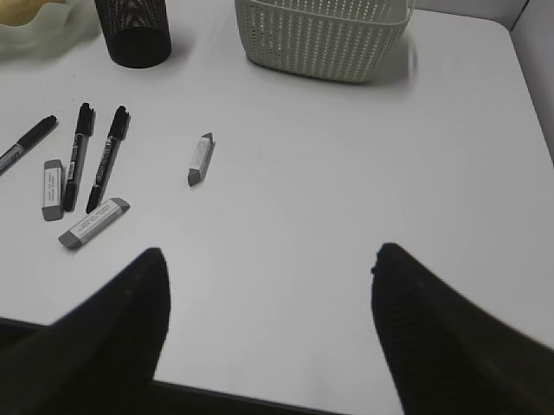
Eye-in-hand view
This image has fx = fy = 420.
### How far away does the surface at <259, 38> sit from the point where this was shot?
485 mm.

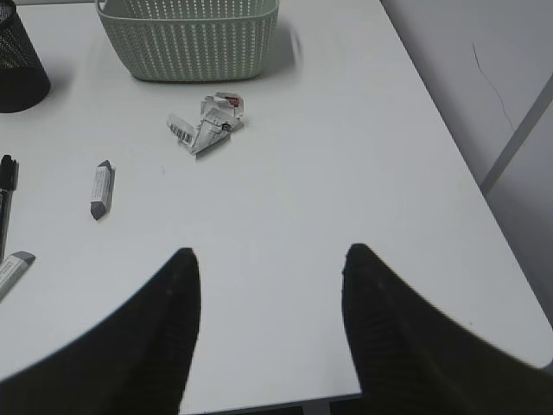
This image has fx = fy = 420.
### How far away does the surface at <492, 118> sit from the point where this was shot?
443 mm.

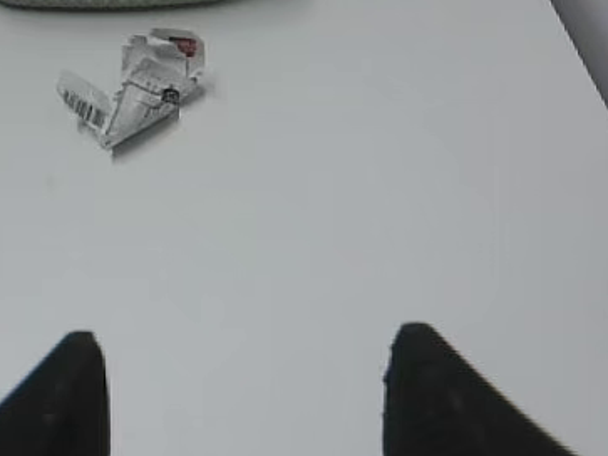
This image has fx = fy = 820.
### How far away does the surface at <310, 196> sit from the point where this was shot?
423 mm.

